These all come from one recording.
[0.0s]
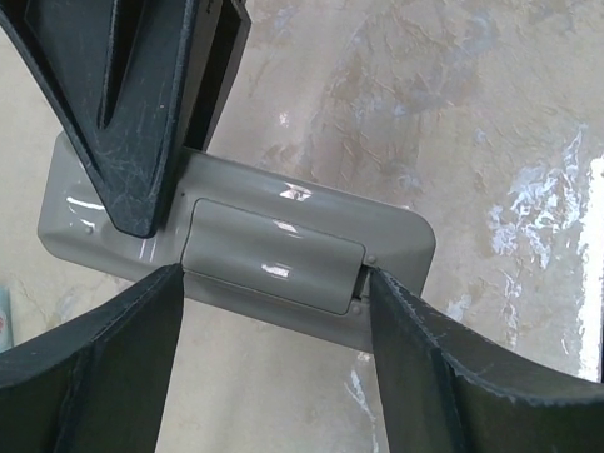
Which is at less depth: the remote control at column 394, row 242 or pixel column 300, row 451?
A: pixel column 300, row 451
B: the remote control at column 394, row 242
B

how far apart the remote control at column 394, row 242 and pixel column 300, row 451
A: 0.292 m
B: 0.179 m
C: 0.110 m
B

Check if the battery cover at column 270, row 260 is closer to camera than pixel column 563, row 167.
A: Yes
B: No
A

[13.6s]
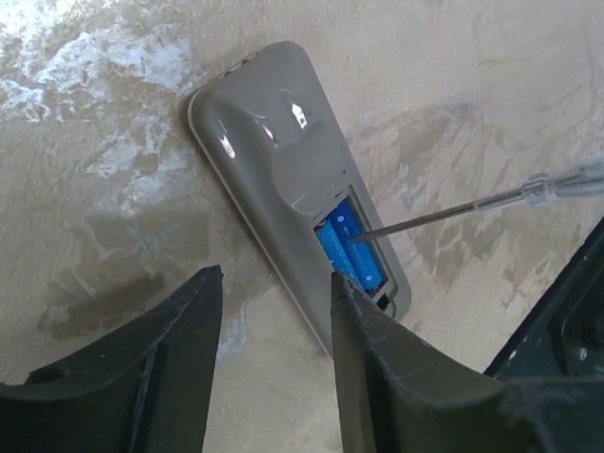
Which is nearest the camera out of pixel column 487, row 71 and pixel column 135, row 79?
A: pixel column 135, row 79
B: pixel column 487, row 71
A

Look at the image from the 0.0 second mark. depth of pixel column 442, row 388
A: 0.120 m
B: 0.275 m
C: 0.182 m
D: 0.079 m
D

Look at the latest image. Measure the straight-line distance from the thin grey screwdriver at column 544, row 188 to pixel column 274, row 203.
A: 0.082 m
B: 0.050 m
A

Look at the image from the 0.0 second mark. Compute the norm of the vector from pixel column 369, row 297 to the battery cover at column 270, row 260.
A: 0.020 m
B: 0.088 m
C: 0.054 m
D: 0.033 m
D

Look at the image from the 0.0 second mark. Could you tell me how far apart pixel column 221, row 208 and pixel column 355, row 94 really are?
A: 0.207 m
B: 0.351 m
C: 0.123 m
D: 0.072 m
A

